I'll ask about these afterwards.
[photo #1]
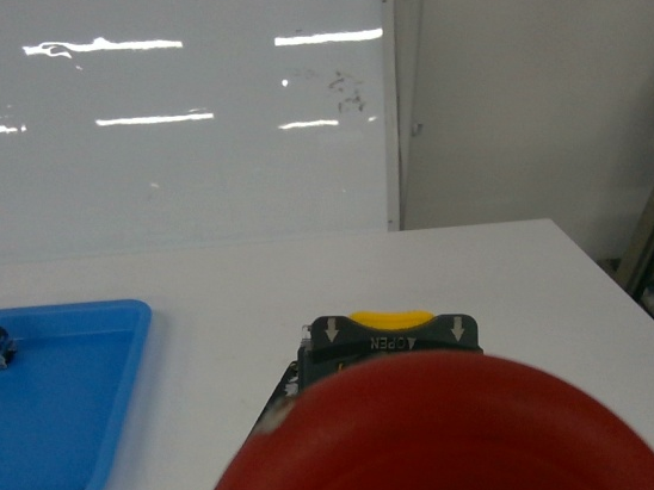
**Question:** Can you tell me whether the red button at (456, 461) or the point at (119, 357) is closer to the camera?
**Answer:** The red button at (456, 461)

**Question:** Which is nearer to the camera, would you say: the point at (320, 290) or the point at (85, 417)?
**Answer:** The point at (85, 417)

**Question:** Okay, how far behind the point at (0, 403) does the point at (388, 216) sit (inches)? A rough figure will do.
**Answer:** 11 inches

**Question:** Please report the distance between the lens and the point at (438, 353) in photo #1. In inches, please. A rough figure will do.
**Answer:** 4 inches

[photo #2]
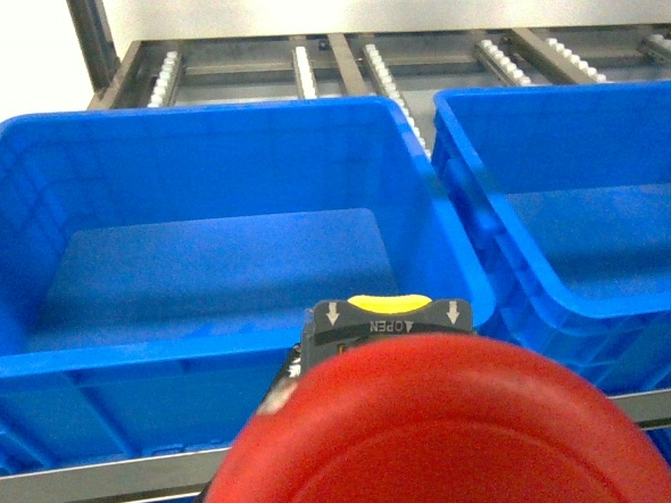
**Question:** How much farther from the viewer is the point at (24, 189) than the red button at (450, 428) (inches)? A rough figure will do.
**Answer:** 17 inches

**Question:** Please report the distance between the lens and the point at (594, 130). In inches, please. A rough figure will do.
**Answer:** 23 inches

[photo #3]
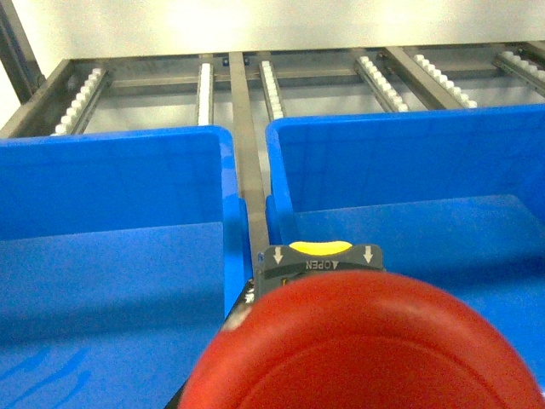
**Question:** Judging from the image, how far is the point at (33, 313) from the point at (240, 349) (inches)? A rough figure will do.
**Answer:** 18 inches

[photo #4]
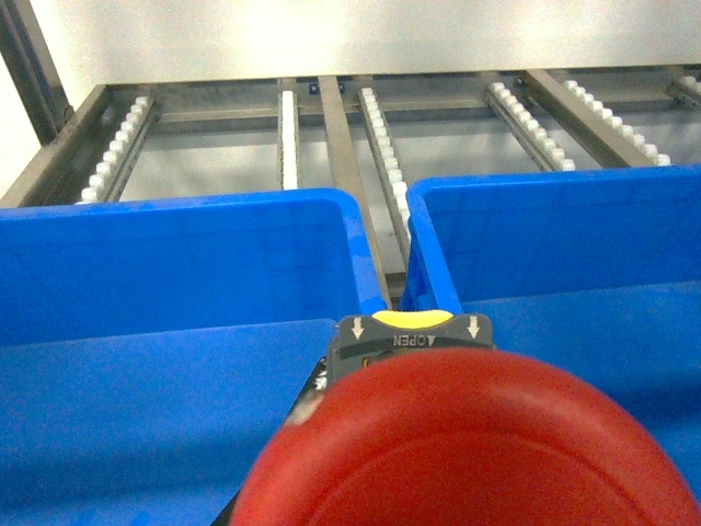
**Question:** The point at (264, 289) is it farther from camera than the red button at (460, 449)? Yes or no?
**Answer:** Yes

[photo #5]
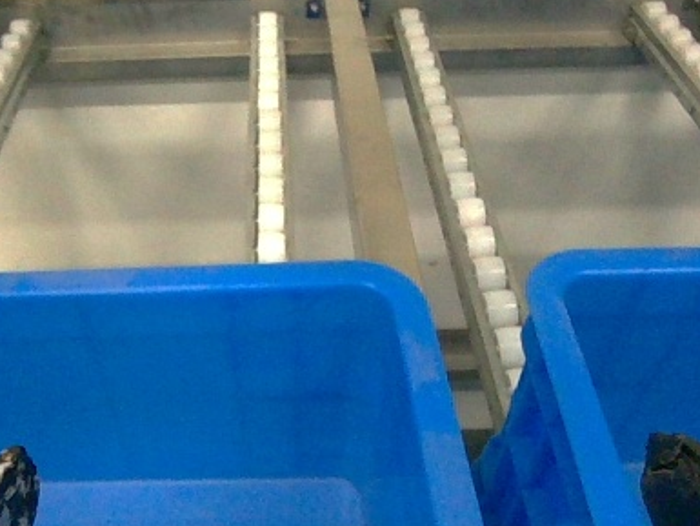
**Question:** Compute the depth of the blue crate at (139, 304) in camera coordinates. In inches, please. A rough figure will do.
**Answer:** 12 inches

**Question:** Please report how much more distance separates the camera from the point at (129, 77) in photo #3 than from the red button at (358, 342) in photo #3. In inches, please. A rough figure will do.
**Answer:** 34 inches

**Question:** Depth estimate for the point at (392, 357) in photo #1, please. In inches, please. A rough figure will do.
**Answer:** 3 inches

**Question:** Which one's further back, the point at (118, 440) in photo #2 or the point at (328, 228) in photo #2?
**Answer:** The point at (328, 228) in photo #2

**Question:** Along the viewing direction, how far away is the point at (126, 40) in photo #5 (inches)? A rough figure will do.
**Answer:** 34 inches

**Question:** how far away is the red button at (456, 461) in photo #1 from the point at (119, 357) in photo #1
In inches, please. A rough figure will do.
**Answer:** 21 inches

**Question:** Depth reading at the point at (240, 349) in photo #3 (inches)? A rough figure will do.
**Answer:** 3 inches

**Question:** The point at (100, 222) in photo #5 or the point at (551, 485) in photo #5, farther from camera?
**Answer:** The point at (100, 222) in photo #5

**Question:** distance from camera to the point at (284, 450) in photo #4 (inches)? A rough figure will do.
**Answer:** 3 inches

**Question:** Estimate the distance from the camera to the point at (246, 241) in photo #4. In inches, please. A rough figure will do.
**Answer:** 15 inches

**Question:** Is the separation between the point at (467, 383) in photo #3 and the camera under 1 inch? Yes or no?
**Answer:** No

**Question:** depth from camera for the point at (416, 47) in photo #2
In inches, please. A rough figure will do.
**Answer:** 43 inches

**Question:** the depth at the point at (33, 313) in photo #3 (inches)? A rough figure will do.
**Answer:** 16 inches

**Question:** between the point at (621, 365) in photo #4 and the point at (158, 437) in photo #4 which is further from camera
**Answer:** The point at (621, 365) in photo #4

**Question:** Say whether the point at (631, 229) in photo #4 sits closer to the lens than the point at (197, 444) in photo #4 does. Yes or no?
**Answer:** No

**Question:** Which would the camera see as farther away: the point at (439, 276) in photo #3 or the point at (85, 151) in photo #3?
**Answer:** The point at (439, 276) in photo #3

